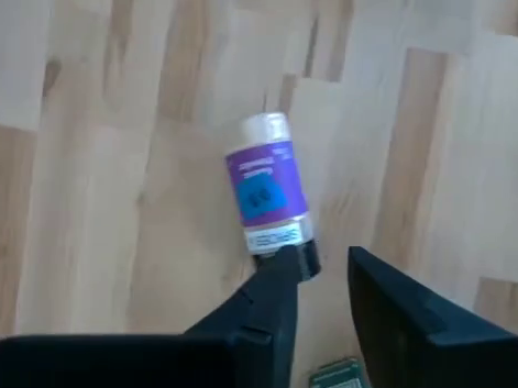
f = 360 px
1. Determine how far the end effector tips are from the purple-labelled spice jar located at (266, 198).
Around 11.7 cm, I'd say.
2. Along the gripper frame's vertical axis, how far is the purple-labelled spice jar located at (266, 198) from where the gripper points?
Move 2.1 cm down.
